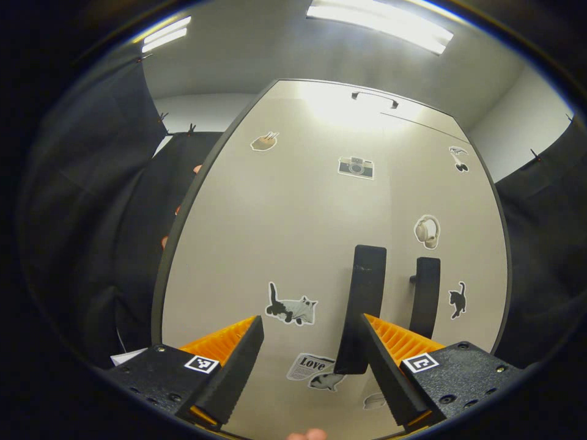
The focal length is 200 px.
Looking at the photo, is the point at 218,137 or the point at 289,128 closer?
the point at 289,128

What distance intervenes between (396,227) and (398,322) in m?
0.13

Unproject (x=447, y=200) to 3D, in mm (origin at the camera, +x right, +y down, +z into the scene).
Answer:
(225, -34, 222)

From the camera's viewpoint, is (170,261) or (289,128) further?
(289,128)

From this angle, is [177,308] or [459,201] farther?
[459,201]

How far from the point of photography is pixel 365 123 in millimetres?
303

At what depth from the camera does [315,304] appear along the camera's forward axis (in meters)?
0.18

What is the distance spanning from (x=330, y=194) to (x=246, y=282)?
0.15 m

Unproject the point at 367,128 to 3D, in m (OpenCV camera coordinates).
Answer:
(0.127, -0.188, 0.295)

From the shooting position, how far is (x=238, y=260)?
201 mm

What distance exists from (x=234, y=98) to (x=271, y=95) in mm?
1720

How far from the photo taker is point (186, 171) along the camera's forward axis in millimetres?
820

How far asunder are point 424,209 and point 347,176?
117 millimetres

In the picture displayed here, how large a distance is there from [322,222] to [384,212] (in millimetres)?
80

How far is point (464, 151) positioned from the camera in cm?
27.5

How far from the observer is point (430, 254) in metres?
0.19

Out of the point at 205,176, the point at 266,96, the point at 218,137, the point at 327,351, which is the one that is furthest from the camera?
the point at 218,137

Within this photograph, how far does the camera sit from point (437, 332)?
0.471 feet

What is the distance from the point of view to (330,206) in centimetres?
22.6

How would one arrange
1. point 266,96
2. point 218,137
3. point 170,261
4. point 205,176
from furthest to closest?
point 218,137 → point 266,96 → point 205,176 → point 170,261

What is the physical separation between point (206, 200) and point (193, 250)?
0.243 feet

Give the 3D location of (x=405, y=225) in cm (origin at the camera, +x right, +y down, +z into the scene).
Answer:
(13.5, 0.7, 21.0)

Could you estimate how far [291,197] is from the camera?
0.23 m
